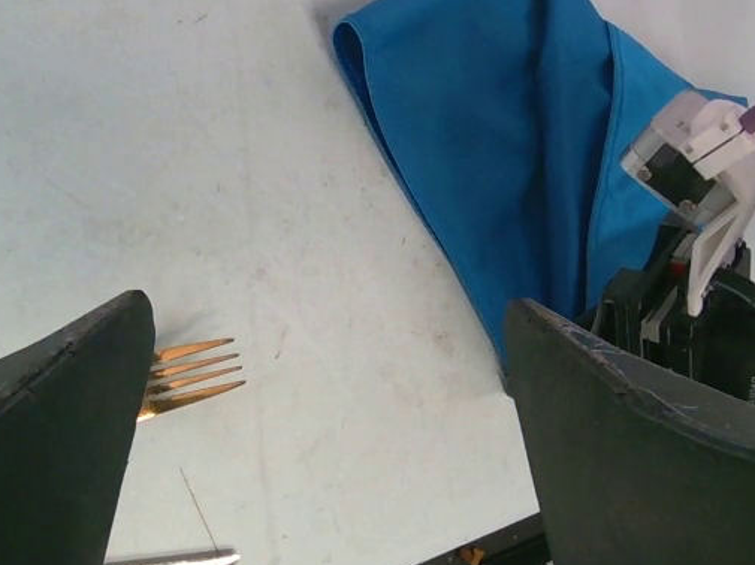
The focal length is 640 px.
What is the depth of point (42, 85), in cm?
23.8
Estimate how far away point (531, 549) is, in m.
0.360
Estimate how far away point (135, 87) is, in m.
0.258
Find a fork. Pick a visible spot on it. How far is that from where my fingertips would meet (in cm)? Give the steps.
Where the fingertips would meet: pixel (323, 317), depth ≈ 14.9 cm
Fork: pixel (175, 372), depth ≈ 25.4 cm
Ahead = object depth - fingertip depth = 25.4 - 14.9 = 10.5 cm
Right of the fingertips ≈ -6.0 cm
Down from the fingertips ≈ 3.5 cm
Total distance = √(ahead² + right² + down²) = √(10.5² + (-6.0)² + 3.5²) = 12.6 cm
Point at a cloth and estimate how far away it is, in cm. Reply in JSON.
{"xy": [510, 91], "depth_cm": 37.6}
